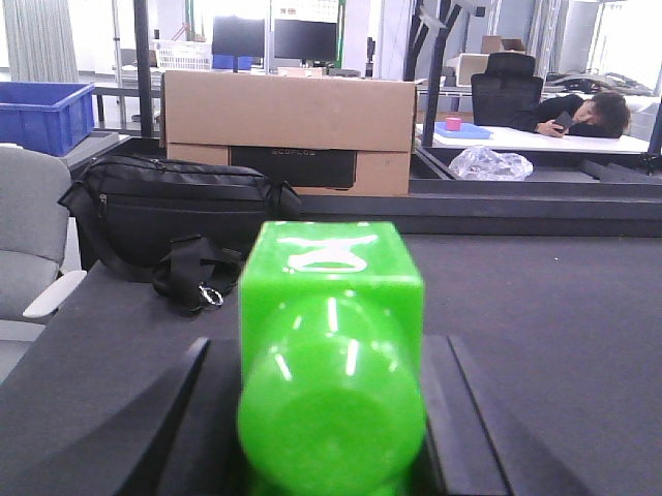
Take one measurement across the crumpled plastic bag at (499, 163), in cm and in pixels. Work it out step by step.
Physical size ≈ 26.0 cm
Edges: (450, 163), (532, 163)
Size in pixels = 532 - 450 = 82 px
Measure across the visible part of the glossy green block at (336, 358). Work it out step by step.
Physical size ≈ 2.9 cm
Edges: (241, 358), (420, 358)
Size in pixels = 420 - 241 = 179 px
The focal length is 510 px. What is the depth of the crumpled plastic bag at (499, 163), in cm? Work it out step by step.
Distance = focal length * physical size / size in pixels = 510 * 26.0 / 82 = 161.7 cm
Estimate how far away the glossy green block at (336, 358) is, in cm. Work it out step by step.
Distance = focal length * physical size / size in pixels = 510 * 2.9 / 179 = 8.3 cm
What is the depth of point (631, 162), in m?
1.875
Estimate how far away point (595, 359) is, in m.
0.626
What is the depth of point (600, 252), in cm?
94.8
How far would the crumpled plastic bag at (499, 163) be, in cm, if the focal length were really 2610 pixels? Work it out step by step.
Distance = focal length * physical size / size in pixels = 2610 * 26.0 / 82 = 827.6 cm
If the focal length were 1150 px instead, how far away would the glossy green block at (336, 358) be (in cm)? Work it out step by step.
Distance = focal length * physical size / size in pixels = 1150 * 2.9 / 179 = 18.6 cm
